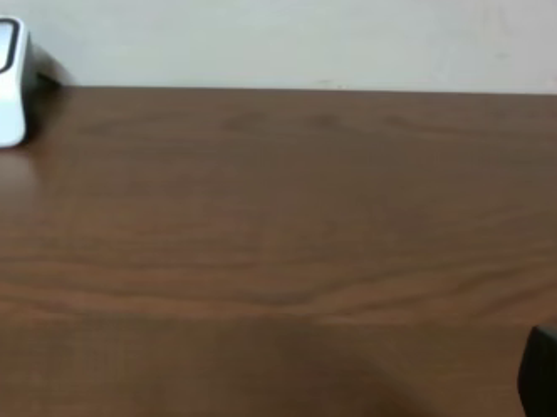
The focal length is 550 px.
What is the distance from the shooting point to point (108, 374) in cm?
29.0

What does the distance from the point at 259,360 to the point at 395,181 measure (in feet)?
0.71

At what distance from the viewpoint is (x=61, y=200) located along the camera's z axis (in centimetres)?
41.5

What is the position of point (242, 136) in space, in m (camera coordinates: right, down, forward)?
(-0.035, -0.069, 0.514)

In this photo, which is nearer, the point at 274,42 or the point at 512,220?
the point at 512,220

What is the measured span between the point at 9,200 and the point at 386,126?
0.35 meters

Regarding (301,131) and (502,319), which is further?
(301,131)

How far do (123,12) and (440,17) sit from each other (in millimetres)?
333

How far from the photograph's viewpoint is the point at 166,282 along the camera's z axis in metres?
0.35

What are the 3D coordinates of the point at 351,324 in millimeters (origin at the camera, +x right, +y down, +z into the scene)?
(43, 68, 332)

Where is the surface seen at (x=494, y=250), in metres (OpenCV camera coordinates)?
(0.151, 0.029, 0.396)

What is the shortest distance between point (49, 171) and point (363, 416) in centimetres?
31.8

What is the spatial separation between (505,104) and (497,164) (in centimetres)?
13.8

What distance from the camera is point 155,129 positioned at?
0.52m

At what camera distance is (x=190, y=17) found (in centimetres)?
56.0

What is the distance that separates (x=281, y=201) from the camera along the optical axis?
430 mm

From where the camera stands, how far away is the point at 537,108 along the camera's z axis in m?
0.60

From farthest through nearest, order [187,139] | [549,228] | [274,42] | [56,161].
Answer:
[274,42] > [187,139] > [56,161] > [549,228]

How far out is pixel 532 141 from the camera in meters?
0.53

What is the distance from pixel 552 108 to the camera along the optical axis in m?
0.60

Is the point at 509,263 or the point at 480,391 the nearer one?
the point at 480,391

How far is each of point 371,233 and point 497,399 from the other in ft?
0.47

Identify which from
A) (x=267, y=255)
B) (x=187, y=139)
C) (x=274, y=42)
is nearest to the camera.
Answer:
(x=267, y=255)
